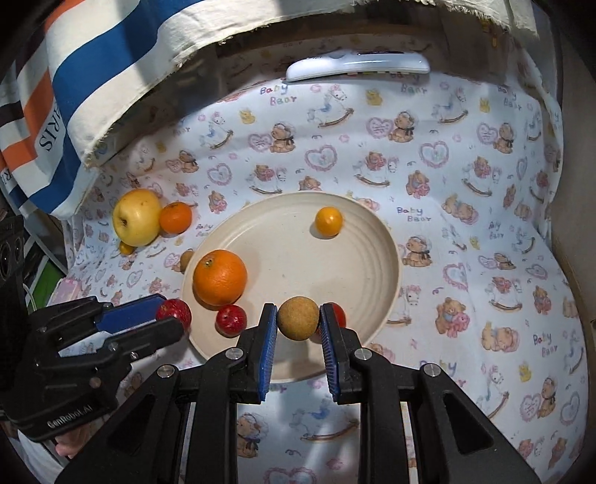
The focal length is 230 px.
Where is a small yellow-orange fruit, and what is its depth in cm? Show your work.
Pixel: (329, 222)
Endpoints: (326, 237), (331, 206)
Size in pixels = √((331 - 326)² + (237 - 206)²) = 31 px
Physical size ≈ 3.0 cm
Distance = focal length · physical size / size in pixels = 230 · 3.0 / 31 = 22.3 cm
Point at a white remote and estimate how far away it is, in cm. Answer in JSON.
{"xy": [358, 64], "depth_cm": 14.9}
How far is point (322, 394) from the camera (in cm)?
13.7
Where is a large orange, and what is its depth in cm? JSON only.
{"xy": [220, 277], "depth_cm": 17.7}
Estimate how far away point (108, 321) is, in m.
0.114
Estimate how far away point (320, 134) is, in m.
0.221
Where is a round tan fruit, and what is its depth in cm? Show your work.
Pixel: (298, 317)
Endpoints: (294, 340), (301, 296)
Size in pixels = √((301 - 294)² + (340 - 296)²) = 45 px
Physical size ≈ 2.3 cm
Distance = focal length · physical size / size in pixels = 230 · 2.3 / 45 = 11.8 cm
